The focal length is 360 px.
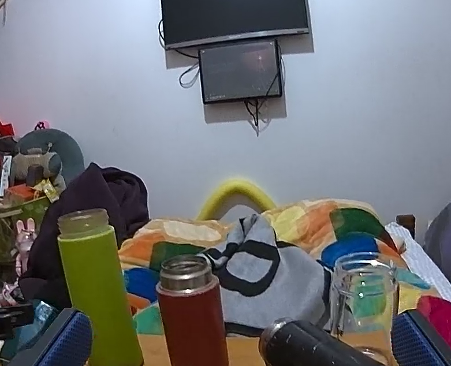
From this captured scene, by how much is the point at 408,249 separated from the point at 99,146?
5.588 ft

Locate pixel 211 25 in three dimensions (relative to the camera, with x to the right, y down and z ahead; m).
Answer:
(-0.073, -0.816, 1.724)

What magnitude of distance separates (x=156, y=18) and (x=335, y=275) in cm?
186.8

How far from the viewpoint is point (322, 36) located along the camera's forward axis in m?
1.697

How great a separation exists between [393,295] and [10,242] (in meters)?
1.913

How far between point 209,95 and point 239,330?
144.3 cm

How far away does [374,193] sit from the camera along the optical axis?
1.796 metres

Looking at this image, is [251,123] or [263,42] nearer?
[263,42]

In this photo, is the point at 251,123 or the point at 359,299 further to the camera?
the point at 251,123

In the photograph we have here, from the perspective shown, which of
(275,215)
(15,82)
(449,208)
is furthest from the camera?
(15,82)

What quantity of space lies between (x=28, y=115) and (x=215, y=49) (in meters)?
1.284

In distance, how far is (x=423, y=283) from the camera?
0.635m

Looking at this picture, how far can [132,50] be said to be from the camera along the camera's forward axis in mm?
1870

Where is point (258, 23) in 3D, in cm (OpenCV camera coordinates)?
(15.9, -81.5, 168.4)

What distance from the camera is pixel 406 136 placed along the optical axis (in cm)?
171.1

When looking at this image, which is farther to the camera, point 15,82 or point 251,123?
point 15,82

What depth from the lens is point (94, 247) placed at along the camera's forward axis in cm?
33.0

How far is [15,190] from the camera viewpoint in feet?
5.612

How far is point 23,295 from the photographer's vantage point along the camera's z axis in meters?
0.954

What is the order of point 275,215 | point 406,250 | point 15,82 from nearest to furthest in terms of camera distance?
point 406,250
point 275,215
point 15,82

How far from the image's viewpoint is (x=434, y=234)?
5.332 feet

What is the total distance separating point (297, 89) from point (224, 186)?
2.113 feet

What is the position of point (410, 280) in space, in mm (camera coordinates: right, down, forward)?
(384, 196, 650)
